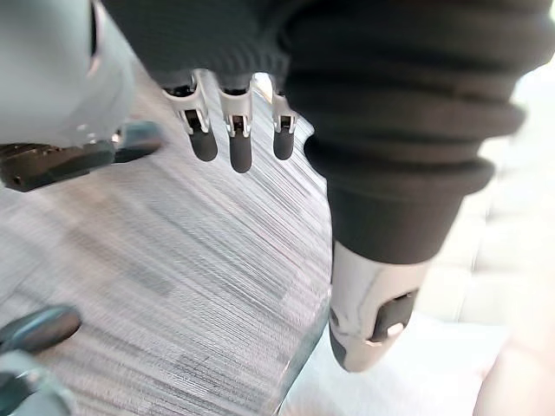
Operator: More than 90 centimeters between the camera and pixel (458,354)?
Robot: no
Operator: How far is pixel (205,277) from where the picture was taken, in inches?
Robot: ~23.7 inches
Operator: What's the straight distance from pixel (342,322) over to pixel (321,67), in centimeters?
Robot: ~7.2 centimeters
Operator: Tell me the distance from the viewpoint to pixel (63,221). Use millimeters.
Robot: ~486 millimeters
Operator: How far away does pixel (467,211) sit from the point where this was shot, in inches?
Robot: ~34.5 inches
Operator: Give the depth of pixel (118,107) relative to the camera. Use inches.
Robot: ~9.0 inches
